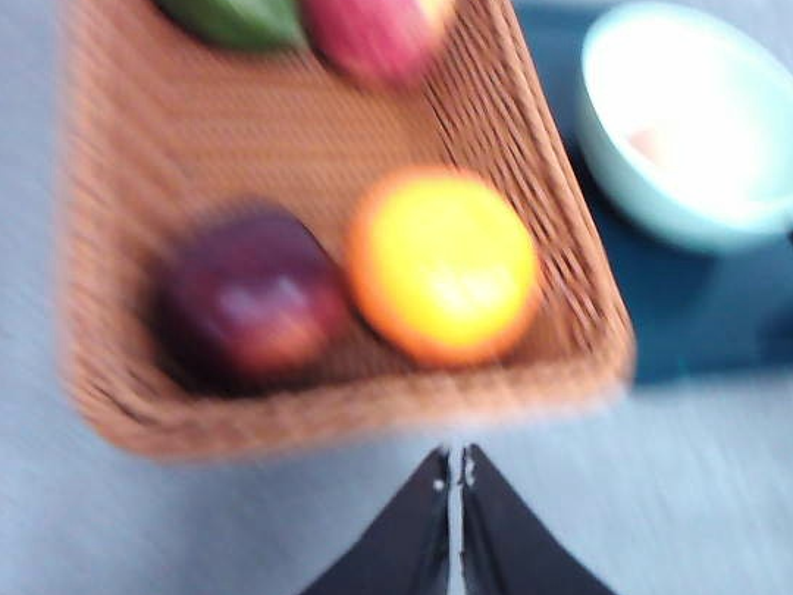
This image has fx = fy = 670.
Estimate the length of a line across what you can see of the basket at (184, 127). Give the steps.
True size ≈ 19.8 cm
Edge pixels: (65, 206), (585, 206)
Size in the image = 585 - 65 = 520 px
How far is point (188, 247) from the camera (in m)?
0.226
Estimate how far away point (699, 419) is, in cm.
32.8
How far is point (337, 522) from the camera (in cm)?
25.8
